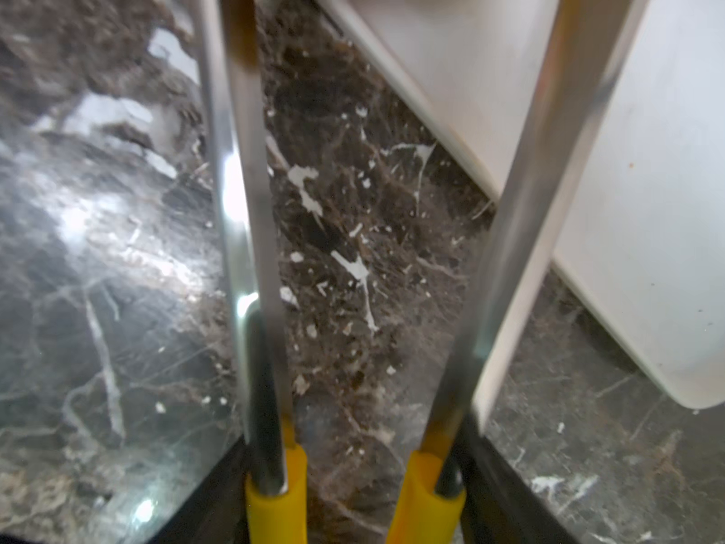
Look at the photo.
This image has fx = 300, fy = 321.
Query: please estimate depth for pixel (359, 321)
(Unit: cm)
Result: The distance from the camera to pixel (359, 321) comes out to 10.6 cm.
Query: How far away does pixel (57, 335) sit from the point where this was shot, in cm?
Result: From where the picture was taken, pixel (57, 335) is about 8.4 cm away.
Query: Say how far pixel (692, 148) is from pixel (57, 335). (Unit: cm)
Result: The 3D distance between pixel (692, 148) and pixel (57, 335) comes to 22.4 cm.
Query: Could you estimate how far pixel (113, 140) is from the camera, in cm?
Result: In this image, the depth of pixel (113, 140) is roughly 7.7 cm.
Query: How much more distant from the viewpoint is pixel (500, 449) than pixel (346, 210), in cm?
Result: Pixel (500, 449) is more remote from the camera than pixel (346, 210) by 4.3 cm.
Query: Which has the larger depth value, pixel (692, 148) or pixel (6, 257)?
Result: For pixel (692, 148) versus pixel (6, 257), the deeper object is pixel (692, 148).
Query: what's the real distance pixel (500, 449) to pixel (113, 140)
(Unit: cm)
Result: Pixel (500, 449) and pixel (113, 140) are 17.6 cm apart.
